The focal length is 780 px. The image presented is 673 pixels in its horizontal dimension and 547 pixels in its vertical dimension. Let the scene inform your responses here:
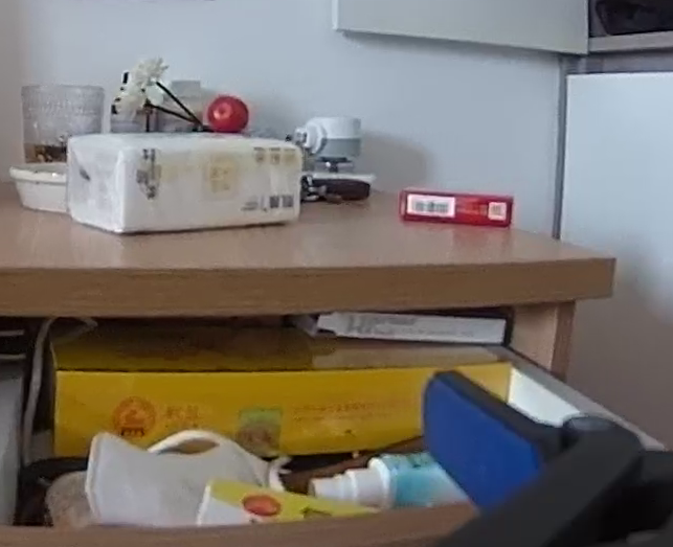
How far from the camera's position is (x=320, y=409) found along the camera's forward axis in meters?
0.424

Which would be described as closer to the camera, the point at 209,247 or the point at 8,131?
the point at 209,247

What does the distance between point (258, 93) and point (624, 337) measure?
1.683ft

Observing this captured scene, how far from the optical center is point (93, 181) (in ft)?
1.530

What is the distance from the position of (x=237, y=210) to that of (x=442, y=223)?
16.4 cm

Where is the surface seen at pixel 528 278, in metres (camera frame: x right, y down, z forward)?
(0.110, 0.004, 0.435)

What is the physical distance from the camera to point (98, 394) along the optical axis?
375mm

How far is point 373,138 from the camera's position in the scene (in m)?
0.889

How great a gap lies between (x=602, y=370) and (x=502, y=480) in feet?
2.815

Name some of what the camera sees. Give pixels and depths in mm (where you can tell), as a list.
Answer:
- red flat box (455, 205): 569 mm
- light wooden nightstand (249, 264): 393 mm
- drinking glass (61, 122)
- white tissue pack (187, 184): 465 mm

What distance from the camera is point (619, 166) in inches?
34.57

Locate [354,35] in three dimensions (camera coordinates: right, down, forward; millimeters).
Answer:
(25, -269, 853)

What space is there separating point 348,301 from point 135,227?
140 mm

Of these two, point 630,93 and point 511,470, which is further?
point 630,93

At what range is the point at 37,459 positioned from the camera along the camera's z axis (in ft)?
1.214

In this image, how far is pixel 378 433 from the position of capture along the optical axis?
44.2cm

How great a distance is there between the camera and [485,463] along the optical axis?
5.10 inches
